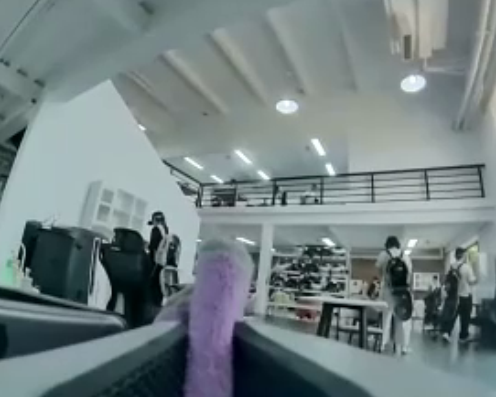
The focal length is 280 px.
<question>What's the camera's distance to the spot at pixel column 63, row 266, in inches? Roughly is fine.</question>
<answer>88 inches</answer>
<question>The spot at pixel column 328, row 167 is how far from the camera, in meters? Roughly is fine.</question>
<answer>7.13 meters</answer>
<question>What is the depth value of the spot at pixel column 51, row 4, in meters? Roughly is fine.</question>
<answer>1.60 meters</answer>
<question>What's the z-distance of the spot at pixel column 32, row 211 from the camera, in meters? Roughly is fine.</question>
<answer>2.46 meters</answer>
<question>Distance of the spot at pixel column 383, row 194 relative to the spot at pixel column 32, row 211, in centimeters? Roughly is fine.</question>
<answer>683 centimeters</answer>
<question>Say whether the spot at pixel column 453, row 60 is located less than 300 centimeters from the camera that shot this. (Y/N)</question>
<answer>N</answer>
